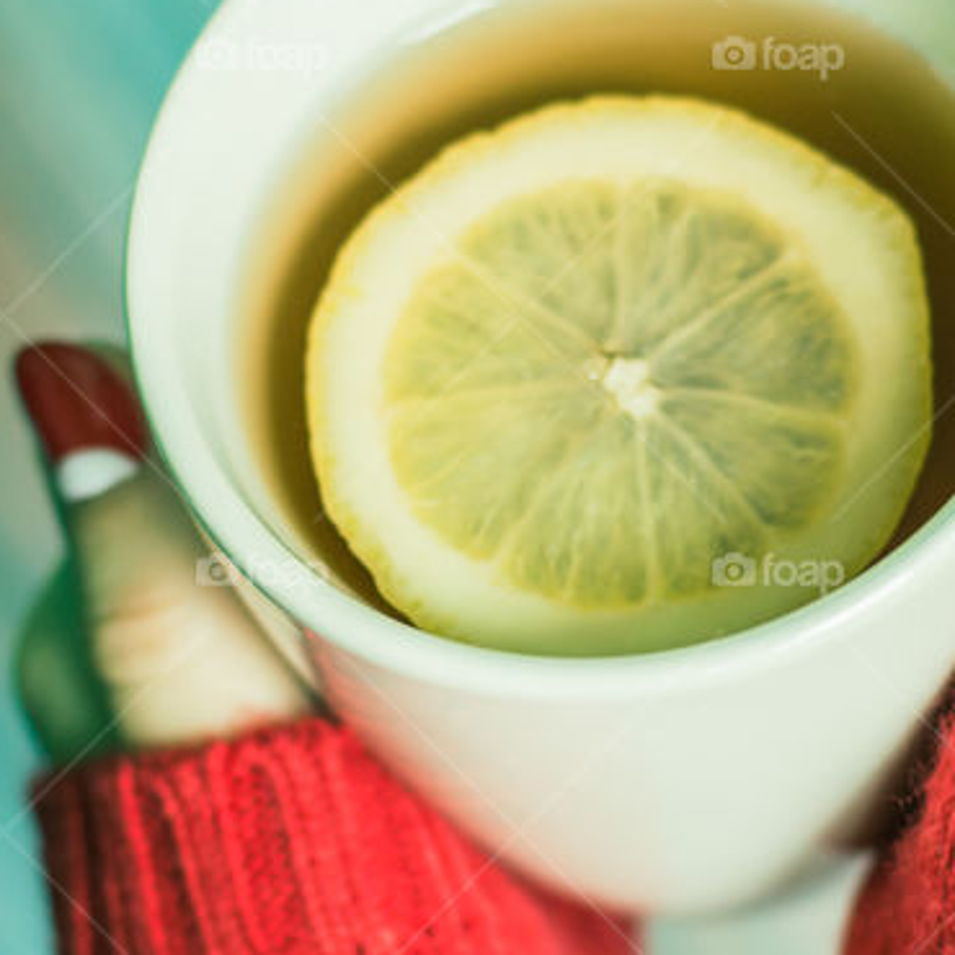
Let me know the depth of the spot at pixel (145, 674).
The depth is 28.7 centimeters.

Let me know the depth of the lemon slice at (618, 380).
The depth is 24.9 centimeters.

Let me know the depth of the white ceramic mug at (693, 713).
The depth is 21.4 centimeters.

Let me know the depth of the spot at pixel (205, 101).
The depth is 22.7 centimeters.

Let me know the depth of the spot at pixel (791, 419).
The depth is 24.8 centimeters.

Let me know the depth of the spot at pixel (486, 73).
The depth is 26.4 centimeters.

